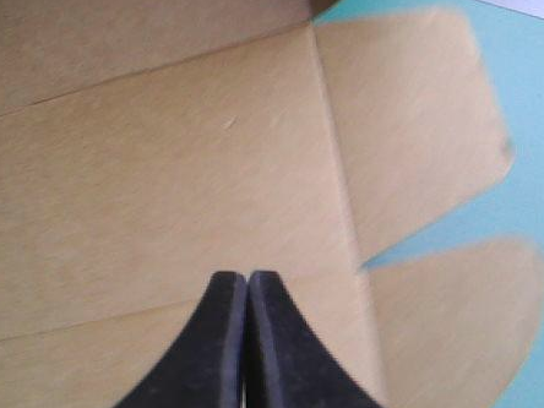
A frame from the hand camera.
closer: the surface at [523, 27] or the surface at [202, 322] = The surface at [202, 322].
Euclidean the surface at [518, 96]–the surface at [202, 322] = 0.548 meters.
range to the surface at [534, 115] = 0.560 meters.
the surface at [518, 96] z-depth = 0.575 meters.
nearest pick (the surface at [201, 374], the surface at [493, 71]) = The surface at [201, 374].
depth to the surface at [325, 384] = 0.083 meters.
